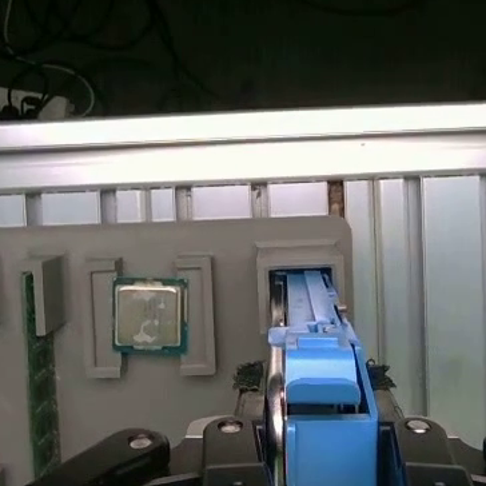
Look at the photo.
Is the square chip at (147, 315) nearer the camera than the disk at (321, 367), or is it the reverse? -> The disk.
How wide does the square chip at (147, 315) measure? -> About 3.6 centimetres.
Checking: how far is the tray at (212, 242) from my camera right now? -> About 26.7 centimetres.
